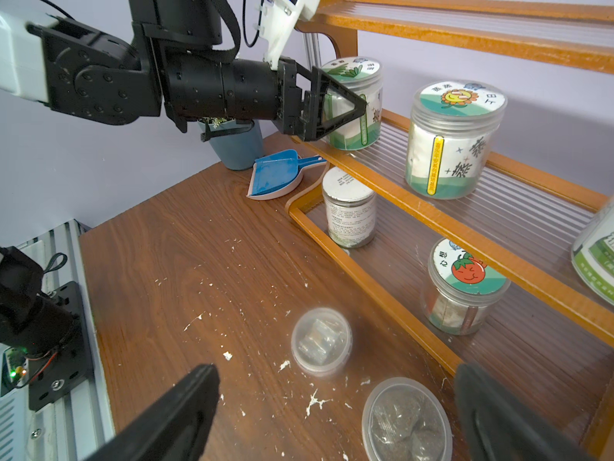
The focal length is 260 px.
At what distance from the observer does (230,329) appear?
394 mm

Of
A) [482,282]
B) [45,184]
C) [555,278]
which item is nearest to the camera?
[555,278]

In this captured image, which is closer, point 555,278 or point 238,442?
point 555,278

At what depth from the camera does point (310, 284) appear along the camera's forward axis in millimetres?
423

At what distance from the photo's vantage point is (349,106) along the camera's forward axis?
30.7cm

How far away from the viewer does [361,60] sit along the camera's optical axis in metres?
0.339

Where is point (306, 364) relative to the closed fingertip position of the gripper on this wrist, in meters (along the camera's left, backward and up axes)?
(0.005, -0.182, -0.083)

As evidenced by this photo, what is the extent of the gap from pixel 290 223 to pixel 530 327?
40.1 cm

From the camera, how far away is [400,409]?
0.799 feet

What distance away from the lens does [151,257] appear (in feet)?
1.696

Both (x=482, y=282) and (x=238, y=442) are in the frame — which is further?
(x=238, y=442)

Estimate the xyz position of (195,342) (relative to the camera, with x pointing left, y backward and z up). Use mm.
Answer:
(162, -388, -154)

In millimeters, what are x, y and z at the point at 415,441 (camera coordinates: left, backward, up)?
(-98, -226, -176)

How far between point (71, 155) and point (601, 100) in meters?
0.947

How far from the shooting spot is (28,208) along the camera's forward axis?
57.2 centimetres

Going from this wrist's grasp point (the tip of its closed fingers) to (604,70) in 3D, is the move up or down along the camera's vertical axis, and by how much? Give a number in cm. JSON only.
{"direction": "up", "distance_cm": 13.5}

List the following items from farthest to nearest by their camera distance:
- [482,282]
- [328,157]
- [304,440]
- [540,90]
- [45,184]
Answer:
1. [45,184]
2. [540,90]
3. [328,157]
4. [304,440]
5. [482,282]

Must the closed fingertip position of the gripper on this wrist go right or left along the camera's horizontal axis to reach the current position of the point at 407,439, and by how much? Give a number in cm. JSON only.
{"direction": "right", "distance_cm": 8.5}

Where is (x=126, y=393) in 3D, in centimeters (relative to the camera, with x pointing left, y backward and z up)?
(24.1, -35.7, -20.3)

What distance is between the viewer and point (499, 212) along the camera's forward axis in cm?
25.3

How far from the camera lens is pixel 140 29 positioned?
0.230 metres

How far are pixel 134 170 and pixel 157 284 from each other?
1.045 ft

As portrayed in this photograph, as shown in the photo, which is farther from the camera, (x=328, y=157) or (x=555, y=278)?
(x=328, y=157)

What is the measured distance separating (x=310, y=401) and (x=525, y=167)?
1.169ft

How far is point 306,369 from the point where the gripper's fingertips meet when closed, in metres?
0.200

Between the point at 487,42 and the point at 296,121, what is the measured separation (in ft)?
0.586

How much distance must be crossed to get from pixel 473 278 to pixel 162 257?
517mm
